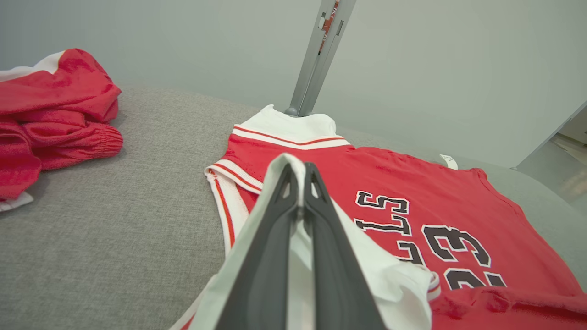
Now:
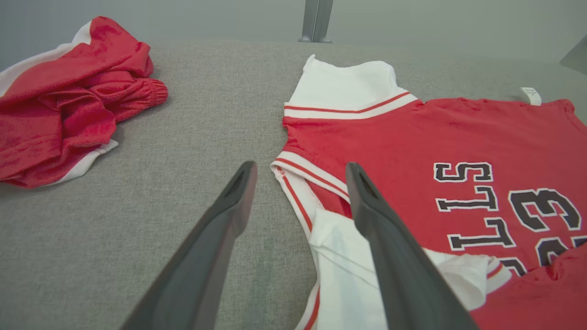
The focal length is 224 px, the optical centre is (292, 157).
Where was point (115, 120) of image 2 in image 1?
[41, 169]
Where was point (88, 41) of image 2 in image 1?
[52, 70]
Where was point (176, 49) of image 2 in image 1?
[154, 97]
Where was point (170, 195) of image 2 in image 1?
[72, 289]
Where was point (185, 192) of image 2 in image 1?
[96, 289]
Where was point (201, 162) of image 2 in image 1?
[132, 244]
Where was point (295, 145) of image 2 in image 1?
moved
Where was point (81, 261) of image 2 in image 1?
out of view
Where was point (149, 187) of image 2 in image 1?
[48, 272]
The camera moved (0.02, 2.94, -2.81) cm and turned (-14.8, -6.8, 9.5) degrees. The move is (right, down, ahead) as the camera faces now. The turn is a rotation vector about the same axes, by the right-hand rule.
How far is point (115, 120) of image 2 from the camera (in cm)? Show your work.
Same point in image 1: (41, 169)
Lens distortion: too large to triangulate
Depth ≈ 21.2 cm
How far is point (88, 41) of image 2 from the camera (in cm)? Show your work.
Same point in image 1: (52, 70)
Lens distortion: too large to triangulate
Depth ≈ 24.9 cm
